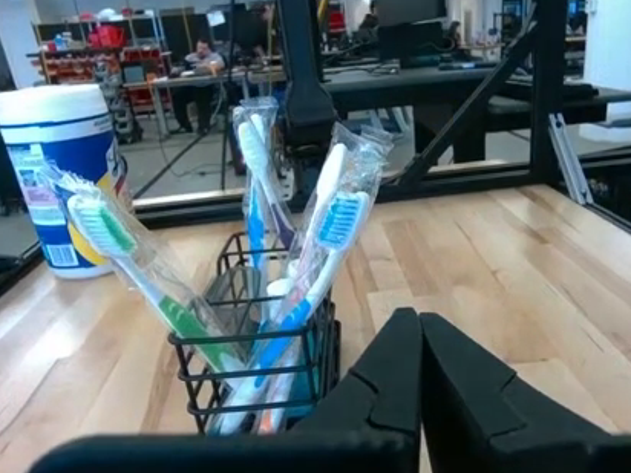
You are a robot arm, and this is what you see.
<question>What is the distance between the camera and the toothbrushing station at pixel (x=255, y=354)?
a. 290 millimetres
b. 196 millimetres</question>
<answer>a.</answer>
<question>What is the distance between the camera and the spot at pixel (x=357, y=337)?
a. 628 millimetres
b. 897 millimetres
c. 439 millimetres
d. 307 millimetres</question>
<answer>c.</answer>
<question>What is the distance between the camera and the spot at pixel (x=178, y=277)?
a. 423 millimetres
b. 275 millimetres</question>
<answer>b.</answer>
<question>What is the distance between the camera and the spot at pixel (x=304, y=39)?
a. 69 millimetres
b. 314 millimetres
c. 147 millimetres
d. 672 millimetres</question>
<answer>d.</answer>
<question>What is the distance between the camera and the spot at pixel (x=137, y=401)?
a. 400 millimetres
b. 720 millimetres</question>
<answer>a.</answer>
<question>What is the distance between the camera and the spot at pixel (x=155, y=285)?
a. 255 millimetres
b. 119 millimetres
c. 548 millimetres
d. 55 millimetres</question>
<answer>a.</answer>
